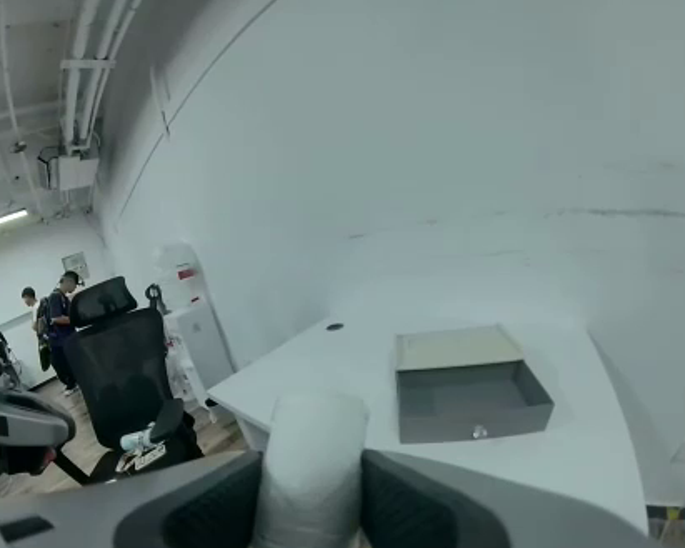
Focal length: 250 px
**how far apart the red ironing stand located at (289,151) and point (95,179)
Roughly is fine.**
I can't tell, because I don't see any red ironing stand.

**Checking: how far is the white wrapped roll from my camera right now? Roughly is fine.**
The distance from the camera to the white wrapped roll is 7 cm.

